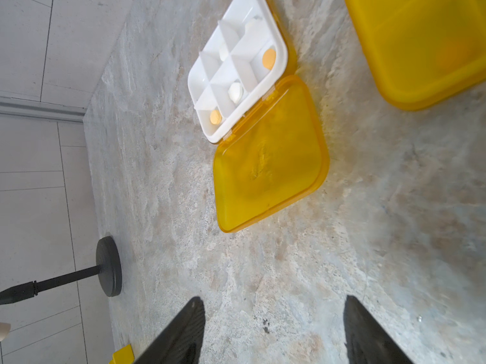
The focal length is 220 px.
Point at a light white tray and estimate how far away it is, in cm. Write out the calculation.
Pixel: (213, 75)
Opposite edges: (200, 124), (271, 15)
Apparent size = √((271 − 200)² + (124 − 15)²) = 130 px
Real size ≈ 9.8 cm
Depth = focal length × real size / apparent size = 220 × 9.8 / 130 = 16.6 cm
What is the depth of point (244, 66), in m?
0.165
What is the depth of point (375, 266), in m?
0.122
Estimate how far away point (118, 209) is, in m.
0.427
